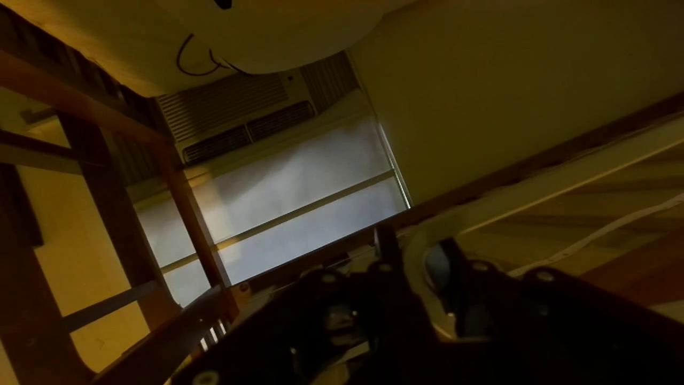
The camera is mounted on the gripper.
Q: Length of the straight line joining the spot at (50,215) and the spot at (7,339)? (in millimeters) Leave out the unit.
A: 852
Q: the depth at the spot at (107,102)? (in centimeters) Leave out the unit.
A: 86.5
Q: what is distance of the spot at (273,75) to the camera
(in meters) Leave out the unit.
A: 1.222
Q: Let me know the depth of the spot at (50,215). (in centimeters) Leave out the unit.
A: 119.3
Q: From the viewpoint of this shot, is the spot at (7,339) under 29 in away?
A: yes
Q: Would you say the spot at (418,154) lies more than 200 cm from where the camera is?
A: no
